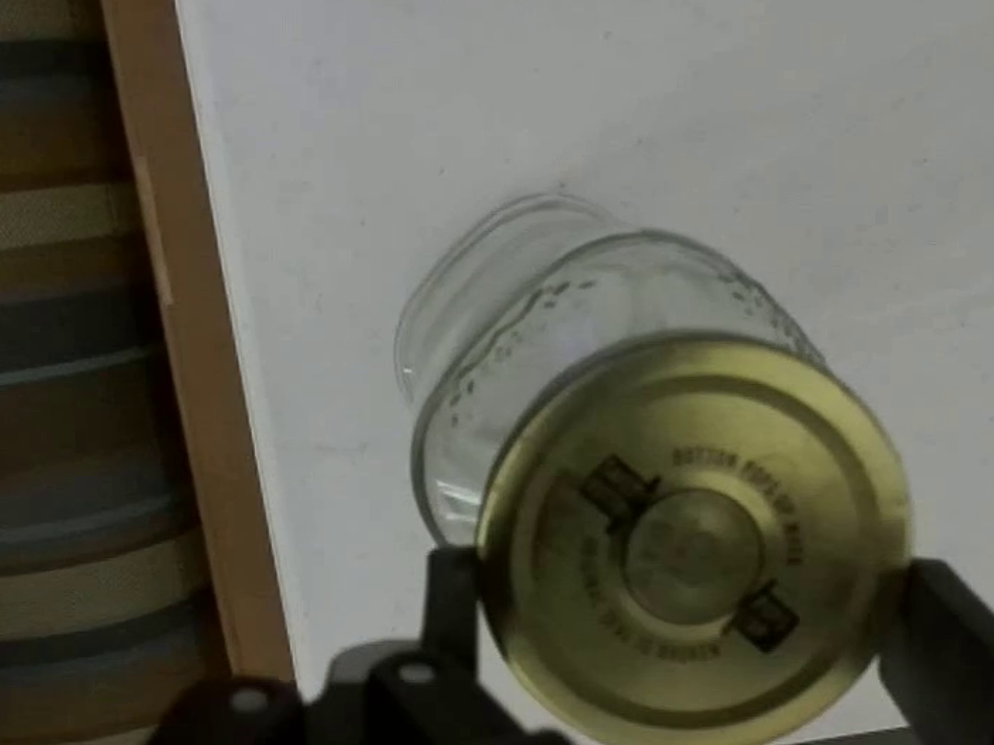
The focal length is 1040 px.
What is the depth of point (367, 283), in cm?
31.5
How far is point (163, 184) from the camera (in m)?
0.327
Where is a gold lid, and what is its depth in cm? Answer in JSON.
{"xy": [691, 534], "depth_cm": 15.5}
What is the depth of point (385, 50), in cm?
29.4
